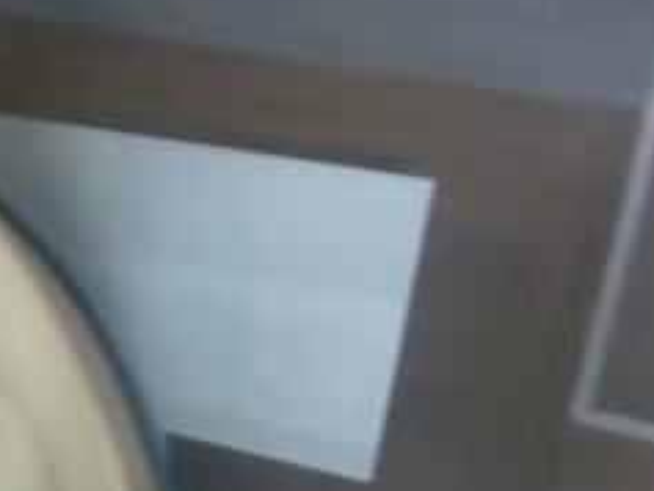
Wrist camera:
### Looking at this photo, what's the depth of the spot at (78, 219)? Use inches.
8.8 in

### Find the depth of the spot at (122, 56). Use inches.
8.9 in

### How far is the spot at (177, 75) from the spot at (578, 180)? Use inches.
3.8 in

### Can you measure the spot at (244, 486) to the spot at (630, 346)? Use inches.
3.7 in

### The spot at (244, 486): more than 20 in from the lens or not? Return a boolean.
false

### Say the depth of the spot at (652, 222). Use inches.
8.4 in

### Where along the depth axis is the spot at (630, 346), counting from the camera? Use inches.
8.4 in

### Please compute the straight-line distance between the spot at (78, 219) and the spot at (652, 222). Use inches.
5.3 in

